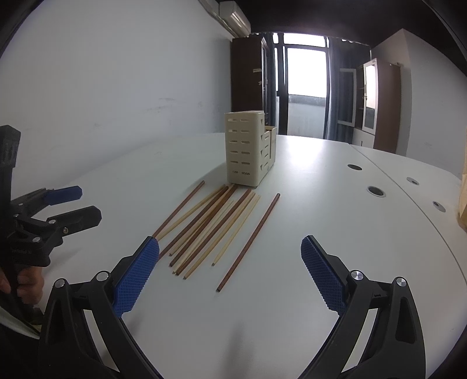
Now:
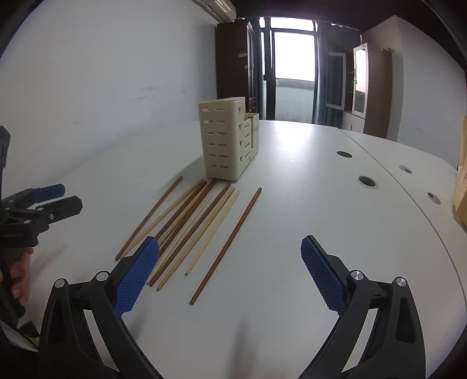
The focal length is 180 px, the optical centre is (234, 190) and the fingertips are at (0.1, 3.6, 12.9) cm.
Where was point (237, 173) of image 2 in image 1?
[257, 180]
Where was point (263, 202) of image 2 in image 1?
[281, 207]
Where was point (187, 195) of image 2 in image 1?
[210, 197]
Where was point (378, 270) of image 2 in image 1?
[383, 272]
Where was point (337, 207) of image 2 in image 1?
[347, 213]
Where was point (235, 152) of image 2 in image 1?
[257, 159]
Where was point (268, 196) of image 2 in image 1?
[285, 203]
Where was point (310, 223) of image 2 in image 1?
[323, 228]
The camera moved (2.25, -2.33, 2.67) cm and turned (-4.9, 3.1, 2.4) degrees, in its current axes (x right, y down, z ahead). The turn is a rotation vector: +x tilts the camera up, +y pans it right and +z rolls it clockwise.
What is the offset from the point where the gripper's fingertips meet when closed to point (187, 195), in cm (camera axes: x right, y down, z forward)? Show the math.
Match in image 1: (210, 197)
Lens distortion: too large to triangulate
Depth ≈ 34.6 cm
Right of the camera ≈ -9.3 cm
Down from the camera ≈ 1.0 cm
From the fingertips = (right, down, depth) - fingertips = (-9.3, 1.0, 34.6) - (0.1, 3.6, 12.9) = (-9.4, -2.6, 21.7) cm
Between the fingers? no
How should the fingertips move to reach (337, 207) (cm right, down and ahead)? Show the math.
Match in image 1: (347, 213)
Lens distortion: large, but it has little effect on this depth
With the camera's turn undone = (347, 213) rotated by (4.9, -3.1, -2.4) degrees = (334, 193)
Shift in y = 193 - 207 = -14 px
Pixels from centre = 193 - 190 = 3 px
Depth = (focal length × move down - pixels from centre × move ahead) / shift = (180 × (-2.33) - 3 × 2.67) / (-14) = (-419.4 - 8.01) / (-14) = -427.41 / (-14) = 30.5 cm
Right of the camera ≈ 19.9 cm
Down from the camera ≈ 3.3 cm
From the fingertips = (right, down, depth) - fingertips = (19.9, 3.3, 30.5) - (0.1, 3.6, 12.9) = (19.8, -0.3, 17.6) cm
Between the fingers? no
